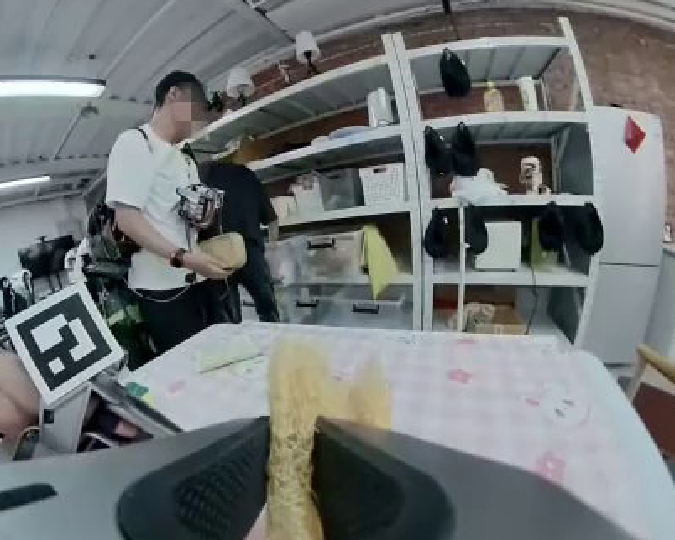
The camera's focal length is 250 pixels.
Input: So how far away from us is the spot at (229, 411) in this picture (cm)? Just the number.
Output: 28.8
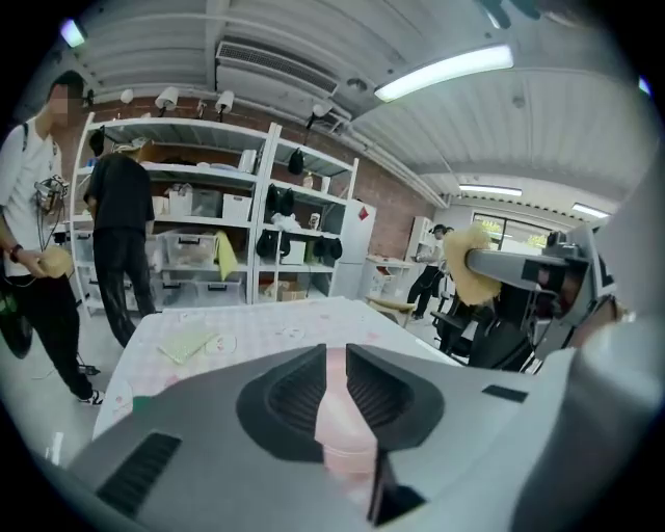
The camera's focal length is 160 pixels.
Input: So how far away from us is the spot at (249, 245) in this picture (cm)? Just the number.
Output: 136.3
